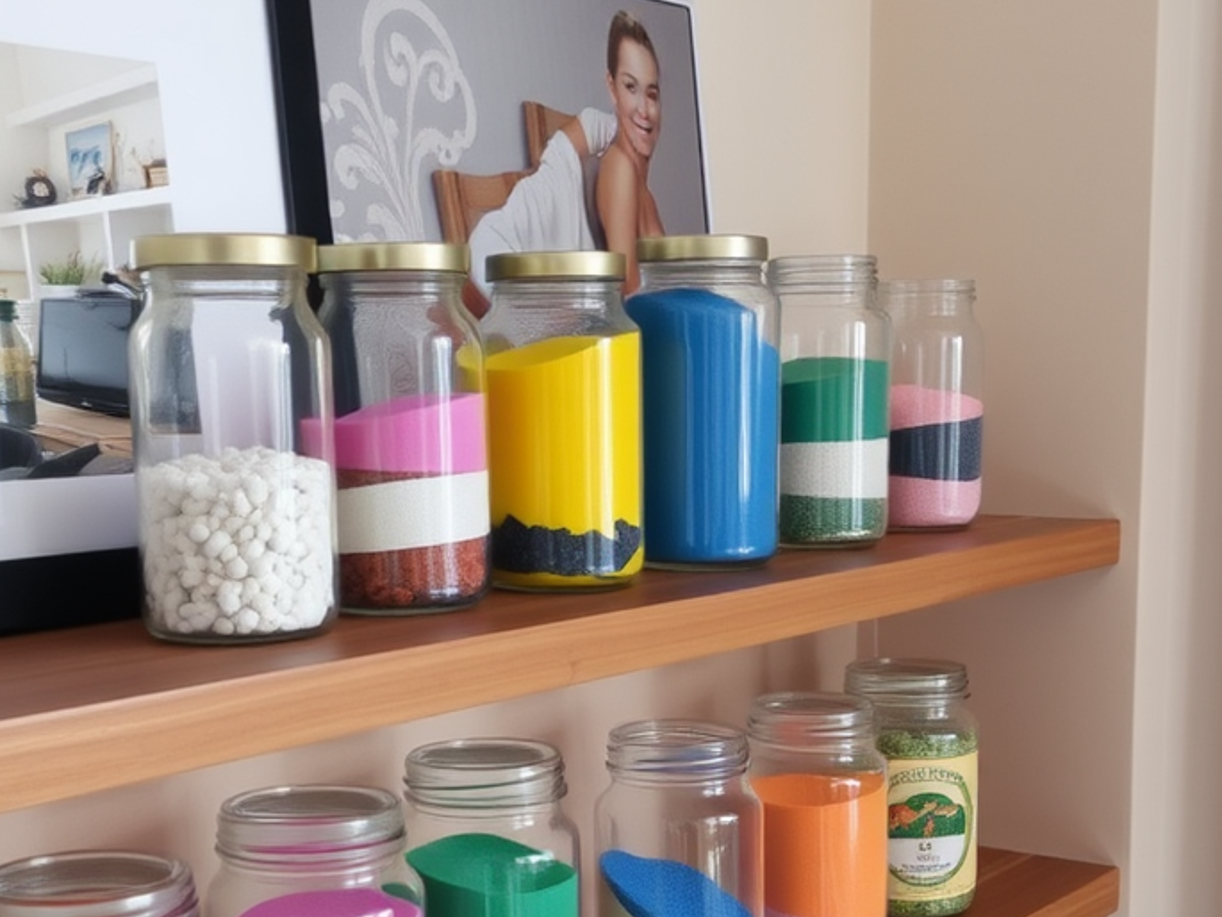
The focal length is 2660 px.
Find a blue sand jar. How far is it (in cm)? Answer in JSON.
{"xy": [709, 398], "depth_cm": 102.7}
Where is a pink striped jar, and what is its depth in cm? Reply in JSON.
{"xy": [933, 404], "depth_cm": 120.4}
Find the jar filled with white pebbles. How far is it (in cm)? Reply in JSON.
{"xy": [232, 439], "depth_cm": 87.4}
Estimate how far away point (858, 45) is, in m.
1.35
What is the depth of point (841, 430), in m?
1.11
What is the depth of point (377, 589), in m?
0.91
